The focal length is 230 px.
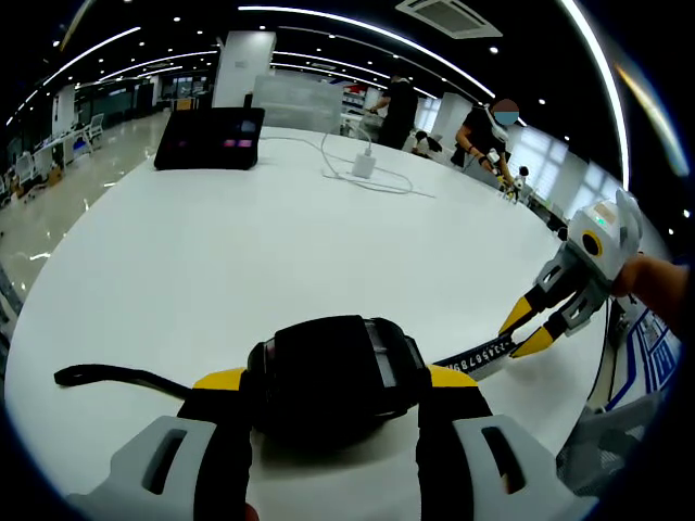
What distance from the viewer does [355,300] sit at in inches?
8.70

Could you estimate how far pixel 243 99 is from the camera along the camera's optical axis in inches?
141.82

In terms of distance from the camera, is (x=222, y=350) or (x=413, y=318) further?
(x=413, y=318)

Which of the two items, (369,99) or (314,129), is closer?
(314,129)

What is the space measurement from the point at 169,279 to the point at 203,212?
0.129 m

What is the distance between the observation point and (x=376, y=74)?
15.395ft

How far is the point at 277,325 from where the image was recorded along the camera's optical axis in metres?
0.179

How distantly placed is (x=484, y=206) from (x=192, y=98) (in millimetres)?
6012

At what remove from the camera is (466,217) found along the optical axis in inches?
20.61

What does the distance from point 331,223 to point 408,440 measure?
0.904ft

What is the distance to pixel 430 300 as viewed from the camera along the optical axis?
24.7 cm

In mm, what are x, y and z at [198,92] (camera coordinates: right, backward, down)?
(-3274, -3379, -3912)

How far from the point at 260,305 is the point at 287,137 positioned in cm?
73.8

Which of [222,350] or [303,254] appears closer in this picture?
[222,350]

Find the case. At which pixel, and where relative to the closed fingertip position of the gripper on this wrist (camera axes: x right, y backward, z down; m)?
[336, 375], offset (-0.005, 0.041, -0.019)

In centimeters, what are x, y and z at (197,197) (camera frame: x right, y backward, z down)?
(-22.3, -29.5, -10.3)

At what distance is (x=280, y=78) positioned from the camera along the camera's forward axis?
802mm

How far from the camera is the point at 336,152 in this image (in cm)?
66.9
